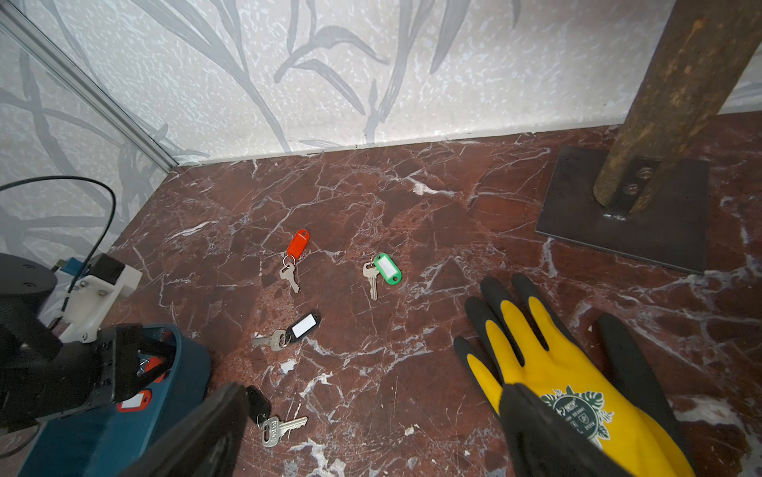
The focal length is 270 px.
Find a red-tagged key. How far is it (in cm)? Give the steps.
Position in the image: (300, 241)
Opposite edges: (291, 256), (306, 230)
Apparent size = sqrt((306 - 291)**2 + (256 - 230)**2) = 30 px
True size ~ 4.6 cm
Depth = focal length * true size / apparent size = 270 * 4.6 / 30 = 41.4 cm
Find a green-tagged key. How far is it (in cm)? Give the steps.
Position in the image: (385, 265)
Opposite edges: (377, 255), (398, 283)
Apparent size = sqrt((398 - 377)**2 + (283 - 255)**2) = 35 px
True size ~ 4.6 cm
Depth = focal length * true size / apparent size = 270 * 4.6 / 35 = 35.5 cm
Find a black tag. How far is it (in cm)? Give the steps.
Position in the image: (308, 322)
Opposite edges: (286, 338), (319, 315)
Apparent size = sqrt((319 - 286)**2 + (338 - 315)**2) = 40 px
True size ~ 5.0 cm
Depth = focal length * true size / apparent size = 270 * 5.0 / 40 = 33.8 cm
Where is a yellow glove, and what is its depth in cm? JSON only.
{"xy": [543, 361], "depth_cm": 23.1}
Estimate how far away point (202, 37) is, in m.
0.46
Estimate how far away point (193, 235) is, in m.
0.53
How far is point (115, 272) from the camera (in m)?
0.30
